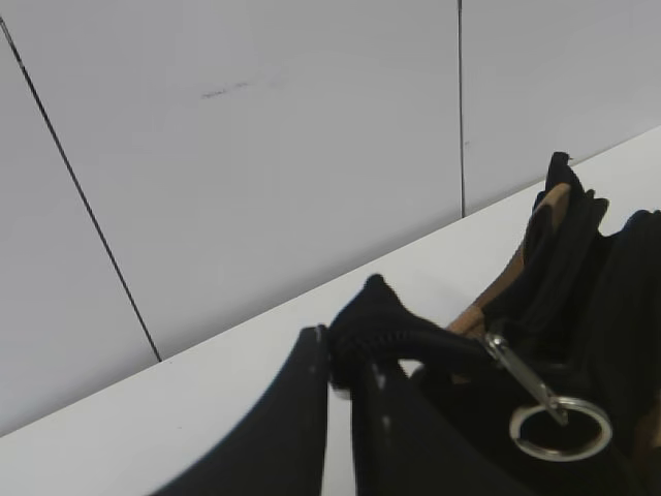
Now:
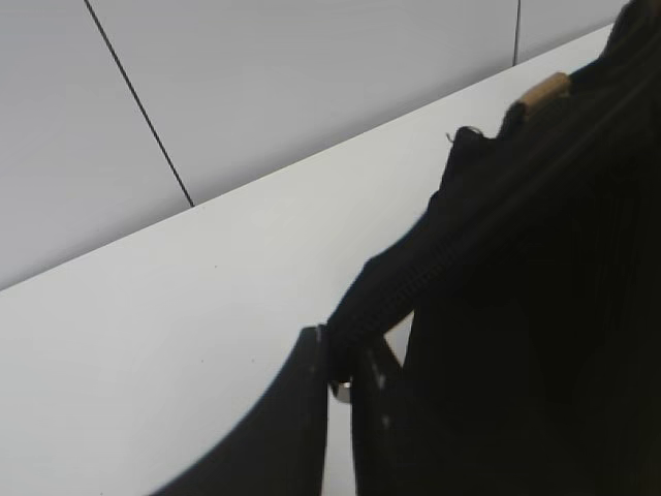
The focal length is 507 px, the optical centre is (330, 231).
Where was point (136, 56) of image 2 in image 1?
[115, 221]
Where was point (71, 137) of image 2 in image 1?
[44, 298]
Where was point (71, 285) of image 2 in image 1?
[27, 451]
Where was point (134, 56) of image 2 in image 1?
[113, 221]
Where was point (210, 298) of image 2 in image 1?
[172, 461]
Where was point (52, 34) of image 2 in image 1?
[36, 205]
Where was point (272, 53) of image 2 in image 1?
[242, 213]
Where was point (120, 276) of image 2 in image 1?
[78, 439]
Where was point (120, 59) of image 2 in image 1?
[99, 224]
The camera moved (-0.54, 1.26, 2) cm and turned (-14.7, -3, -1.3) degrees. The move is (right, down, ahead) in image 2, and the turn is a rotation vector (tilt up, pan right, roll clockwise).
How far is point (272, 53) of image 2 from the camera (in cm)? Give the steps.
Same point in image 1: (242, 213)
Lens distortion: small
Corrected for the turn = (242, 213) rotated by (14.7, 3, 1.3) degrees = (268, 77)
Parallax in y = 77 - 53 = 24 px
Pixels from centre = 77 - 231 = -154 px
Depth = (focal length * move down - pixels from centre * move ahead) / parallax = (507 * 1.26 - (-154) * 2) / 24 = (638.82 - (-308)) / 24 = 946.82 / 24 = 39.5 cm
